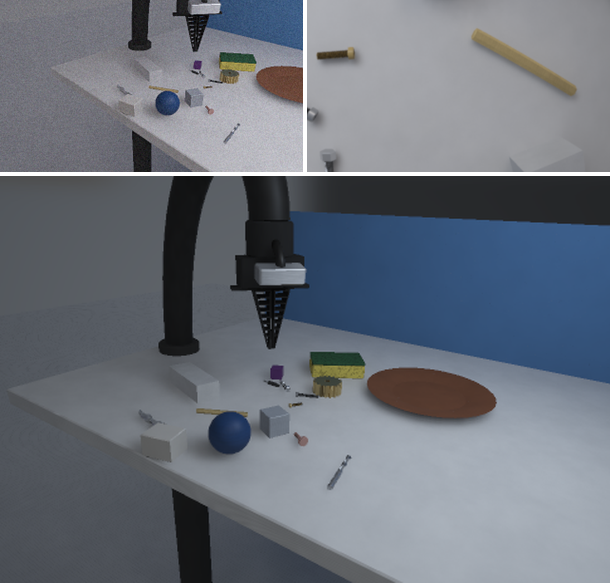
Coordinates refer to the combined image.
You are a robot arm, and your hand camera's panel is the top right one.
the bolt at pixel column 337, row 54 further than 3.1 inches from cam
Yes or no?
Yes
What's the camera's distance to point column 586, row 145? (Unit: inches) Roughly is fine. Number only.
9
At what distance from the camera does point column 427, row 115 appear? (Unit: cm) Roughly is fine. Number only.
21
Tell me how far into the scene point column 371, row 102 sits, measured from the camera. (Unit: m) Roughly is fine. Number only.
0.20
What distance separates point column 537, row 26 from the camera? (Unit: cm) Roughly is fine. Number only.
22
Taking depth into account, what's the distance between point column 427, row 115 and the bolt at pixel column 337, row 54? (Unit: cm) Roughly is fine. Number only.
7
